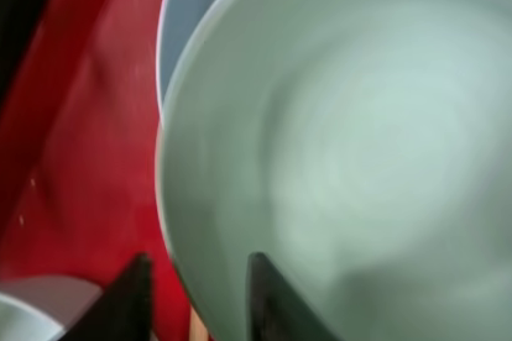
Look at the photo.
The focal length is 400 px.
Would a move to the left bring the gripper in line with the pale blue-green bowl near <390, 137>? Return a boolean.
false
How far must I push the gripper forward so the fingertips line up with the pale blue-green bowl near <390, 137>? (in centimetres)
3.7 centimetres
